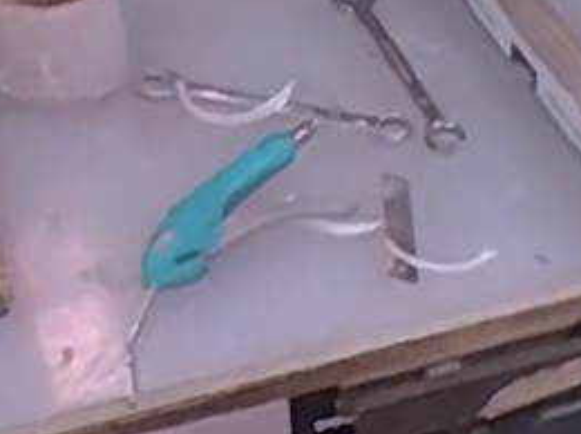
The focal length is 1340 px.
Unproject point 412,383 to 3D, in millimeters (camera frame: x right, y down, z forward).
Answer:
(72, 99, 805)

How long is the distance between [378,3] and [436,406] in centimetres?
37.1

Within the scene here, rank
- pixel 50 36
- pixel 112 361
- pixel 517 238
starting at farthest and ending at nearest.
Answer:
pixel 50 36, pixel 517 238, pixel 112 361

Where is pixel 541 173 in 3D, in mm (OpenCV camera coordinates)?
(162, -28, 881)

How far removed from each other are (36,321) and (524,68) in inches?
15.46

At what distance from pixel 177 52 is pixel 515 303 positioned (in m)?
0.533

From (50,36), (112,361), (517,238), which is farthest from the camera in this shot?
(50,36)

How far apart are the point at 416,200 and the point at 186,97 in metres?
0.198

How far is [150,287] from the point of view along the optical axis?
81.0 cm

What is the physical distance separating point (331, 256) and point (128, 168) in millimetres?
182

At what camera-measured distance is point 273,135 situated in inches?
35.71

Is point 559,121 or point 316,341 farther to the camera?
point 559,121

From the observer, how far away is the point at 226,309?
2.621ft

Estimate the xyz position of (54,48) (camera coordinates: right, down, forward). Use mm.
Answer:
(-172, -123, 972)

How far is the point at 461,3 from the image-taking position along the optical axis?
1026mm

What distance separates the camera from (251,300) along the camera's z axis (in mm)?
806

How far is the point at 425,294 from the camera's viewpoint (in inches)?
32.24

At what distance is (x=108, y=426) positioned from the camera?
2.507 feet

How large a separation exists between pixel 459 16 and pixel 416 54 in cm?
5.1

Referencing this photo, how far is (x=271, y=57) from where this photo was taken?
1279 mm

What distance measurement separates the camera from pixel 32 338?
78.8cm

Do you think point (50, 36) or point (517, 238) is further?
point (50, 36)

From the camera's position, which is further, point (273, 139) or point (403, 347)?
point (273, 139)
